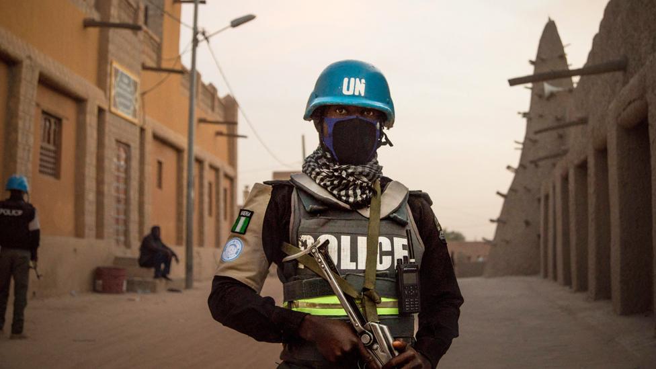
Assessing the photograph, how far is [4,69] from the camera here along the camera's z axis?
42.9 feet

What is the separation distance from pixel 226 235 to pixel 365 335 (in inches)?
1168

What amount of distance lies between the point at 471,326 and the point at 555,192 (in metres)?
9.97

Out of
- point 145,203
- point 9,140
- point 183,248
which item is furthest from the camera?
point 183,248

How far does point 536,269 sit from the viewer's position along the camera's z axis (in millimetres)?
25250

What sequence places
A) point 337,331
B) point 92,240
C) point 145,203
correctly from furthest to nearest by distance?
point 145,203 > point 92,240 > point 337,331

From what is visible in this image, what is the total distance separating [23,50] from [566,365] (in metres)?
10.7

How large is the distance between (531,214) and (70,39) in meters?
16.8

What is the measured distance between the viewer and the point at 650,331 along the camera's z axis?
7586 millimetres

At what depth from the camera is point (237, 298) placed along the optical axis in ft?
7.32

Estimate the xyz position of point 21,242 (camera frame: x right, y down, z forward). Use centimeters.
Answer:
(-336, 63, 842)

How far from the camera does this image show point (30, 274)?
1353 cm

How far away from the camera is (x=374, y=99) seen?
8.45 feet

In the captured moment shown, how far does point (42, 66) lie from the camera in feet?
46.3

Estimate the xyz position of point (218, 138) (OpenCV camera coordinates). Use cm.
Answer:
(-427, -180, 2984)

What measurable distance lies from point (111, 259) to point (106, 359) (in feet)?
34.1

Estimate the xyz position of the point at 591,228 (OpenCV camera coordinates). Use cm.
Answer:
(403, 67, 1178)

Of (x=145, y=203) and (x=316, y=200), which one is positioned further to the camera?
(x=145, y=203)

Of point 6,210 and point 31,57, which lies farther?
point 31,57

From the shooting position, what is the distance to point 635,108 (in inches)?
323

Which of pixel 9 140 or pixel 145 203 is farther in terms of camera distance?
pixel 145 203

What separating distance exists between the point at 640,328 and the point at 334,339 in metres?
6.81

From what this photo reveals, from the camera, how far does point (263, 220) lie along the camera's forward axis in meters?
2.34
